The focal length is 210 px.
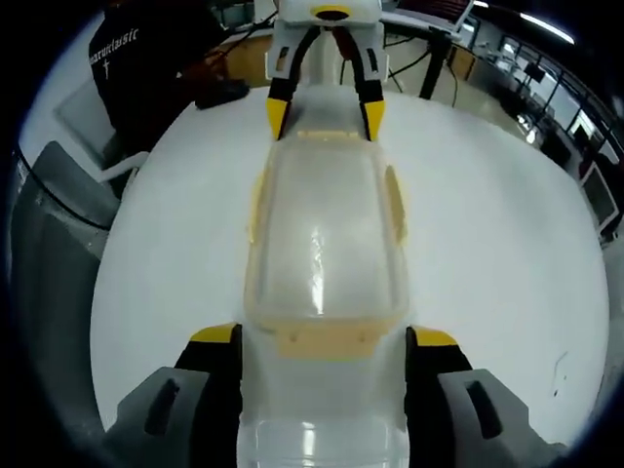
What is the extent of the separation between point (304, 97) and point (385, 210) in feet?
0.721

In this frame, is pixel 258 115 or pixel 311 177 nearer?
pixel 311 177

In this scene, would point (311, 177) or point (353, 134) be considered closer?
point (311, 177)

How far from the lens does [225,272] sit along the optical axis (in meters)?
0.142

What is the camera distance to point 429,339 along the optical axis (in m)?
0.084

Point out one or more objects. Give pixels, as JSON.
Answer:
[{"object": "grey chair", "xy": [58, 224]}, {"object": "container", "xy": [322, 419]}, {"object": "black shirt", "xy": [146, 49]}]

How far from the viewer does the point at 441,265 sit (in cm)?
14.5

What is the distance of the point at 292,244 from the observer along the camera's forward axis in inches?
6.01

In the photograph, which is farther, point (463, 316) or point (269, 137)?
point (269, 137)

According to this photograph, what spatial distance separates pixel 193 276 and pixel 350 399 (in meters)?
0.146

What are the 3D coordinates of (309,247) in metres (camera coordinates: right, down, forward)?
(-0.008, 0.007, 0.152)

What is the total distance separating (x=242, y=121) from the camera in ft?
0.746

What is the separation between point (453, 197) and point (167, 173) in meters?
0.323

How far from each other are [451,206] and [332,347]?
0.165 meters

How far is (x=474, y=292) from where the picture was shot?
0.442 ft

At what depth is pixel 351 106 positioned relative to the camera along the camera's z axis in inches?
9.56

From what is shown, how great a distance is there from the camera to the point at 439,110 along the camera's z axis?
0.864 ft

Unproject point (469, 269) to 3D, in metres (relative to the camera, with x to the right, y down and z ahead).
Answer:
(0.128, 0.028, 0.143)
